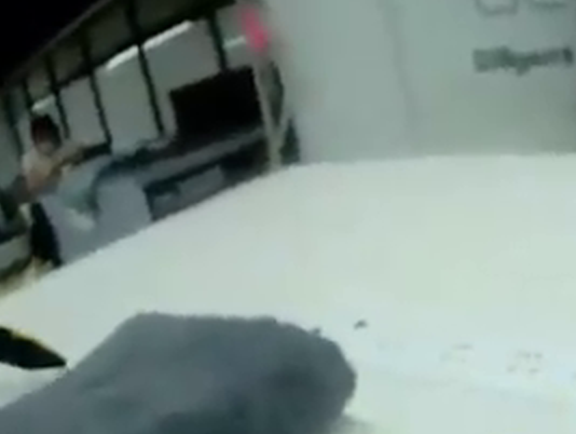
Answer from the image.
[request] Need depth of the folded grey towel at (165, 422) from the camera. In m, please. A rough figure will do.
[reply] About 0.17 metres
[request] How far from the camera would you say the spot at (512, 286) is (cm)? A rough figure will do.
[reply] About 31 centimetres
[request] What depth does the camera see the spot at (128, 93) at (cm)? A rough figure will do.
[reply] About 440 centimetres
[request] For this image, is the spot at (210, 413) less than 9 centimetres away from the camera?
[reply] No
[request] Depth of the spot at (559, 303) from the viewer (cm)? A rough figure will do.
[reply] About 27 centimetres
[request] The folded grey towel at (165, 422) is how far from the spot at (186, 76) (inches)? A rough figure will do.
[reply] About 162 inches
